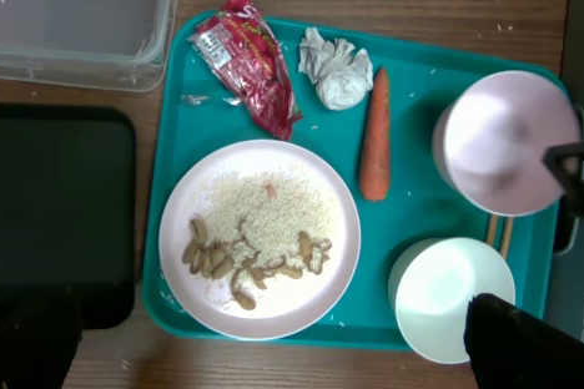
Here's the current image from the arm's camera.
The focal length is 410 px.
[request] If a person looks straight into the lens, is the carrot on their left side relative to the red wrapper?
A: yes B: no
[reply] A
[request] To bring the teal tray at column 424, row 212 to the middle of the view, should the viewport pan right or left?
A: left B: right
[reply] B
